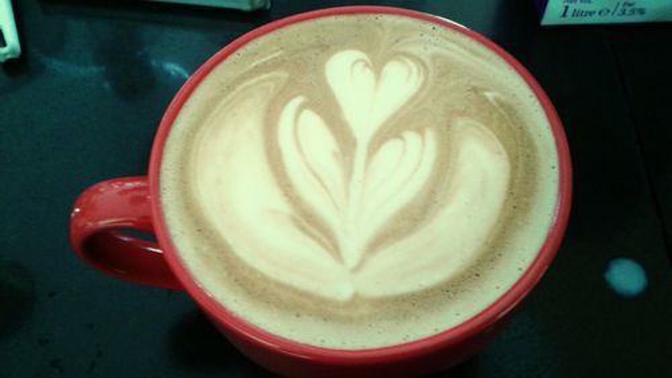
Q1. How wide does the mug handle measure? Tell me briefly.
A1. The mug handle: about 2.3 centimeters.

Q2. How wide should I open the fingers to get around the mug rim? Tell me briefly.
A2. Close to 10.2 centimeters.

